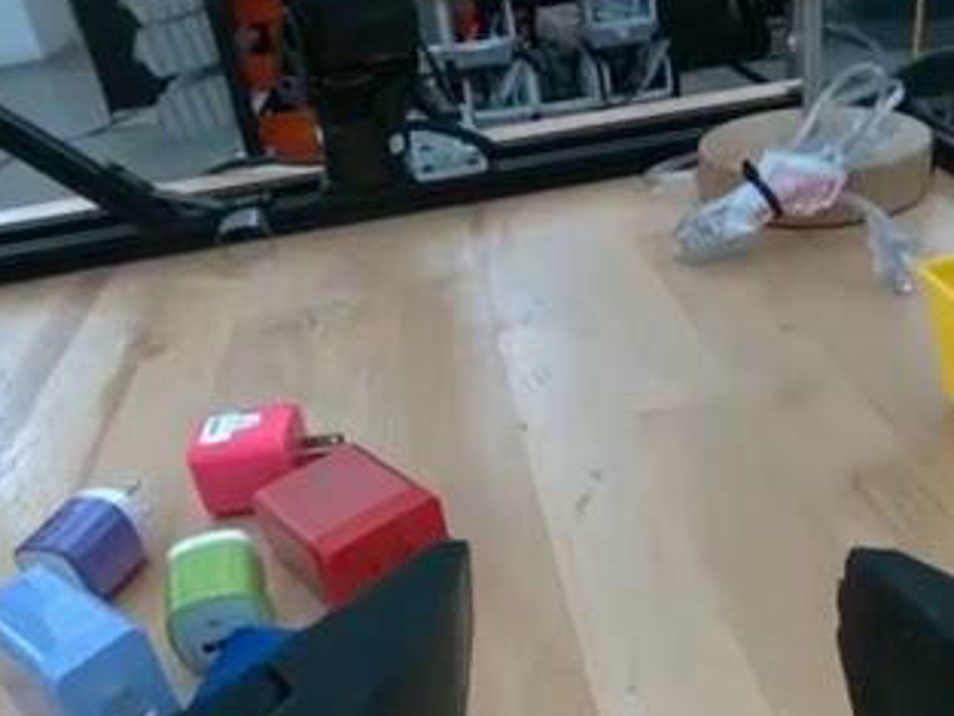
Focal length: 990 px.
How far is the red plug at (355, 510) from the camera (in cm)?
34.6
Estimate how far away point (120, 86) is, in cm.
351.8
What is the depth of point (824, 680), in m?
0.281
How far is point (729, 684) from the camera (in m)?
0.285
